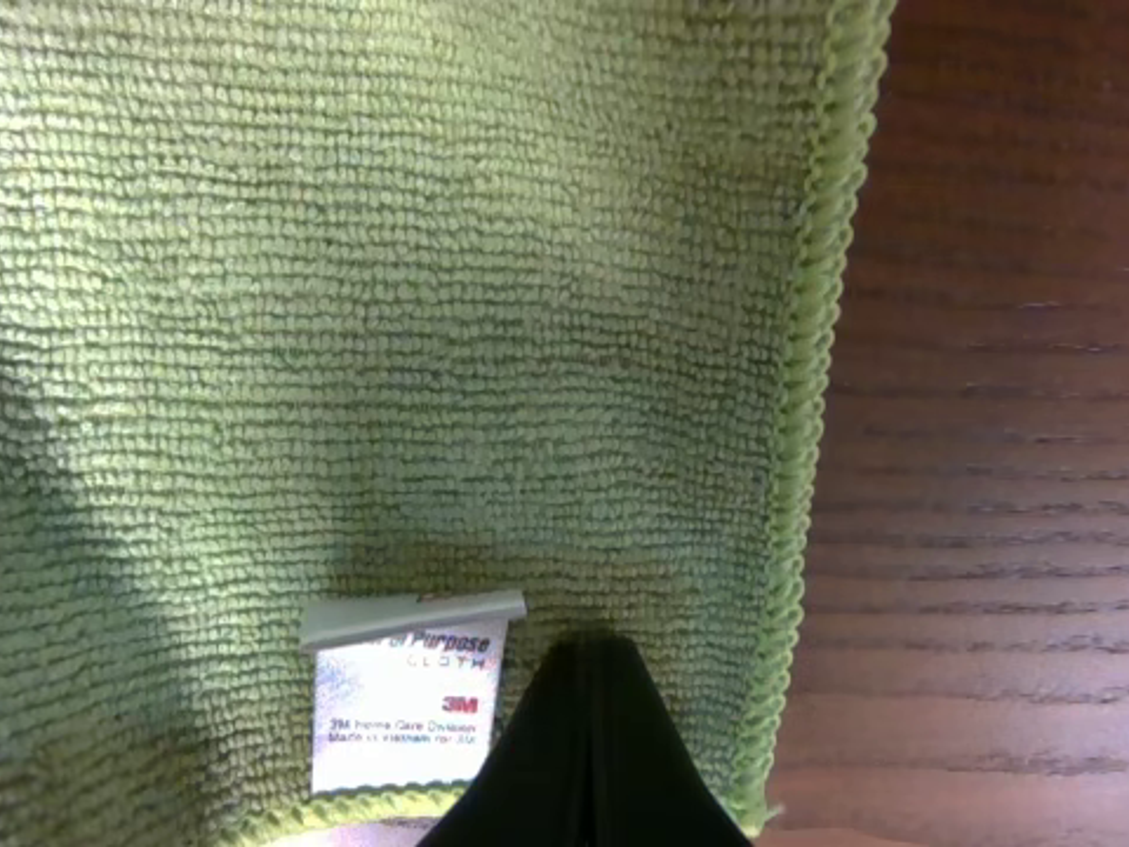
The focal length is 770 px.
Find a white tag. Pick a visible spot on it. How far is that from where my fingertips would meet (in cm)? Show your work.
Where the fingertips would meet: at (581, 700), depth ≈ 9.5 cm
White tag: at (410, 692), depth ≈ 8.8 cm
Ahead = object depth - fingertip depth = 8.8 - 9.5 = -0.7 cm
Right of the fingertips ≈ -2.0 cm
Down from the fingertips ≈ -0.3 cm
Straight-line distance = sqrt(ahead^2 + right^2 + down^2) = sqrt((-0.7)^2 + (-2.0)^2 + (-0.3)^2) = 2.1 cm
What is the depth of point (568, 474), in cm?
8.5
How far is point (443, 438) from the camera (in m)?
0.082
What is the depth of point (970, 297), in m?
0.097
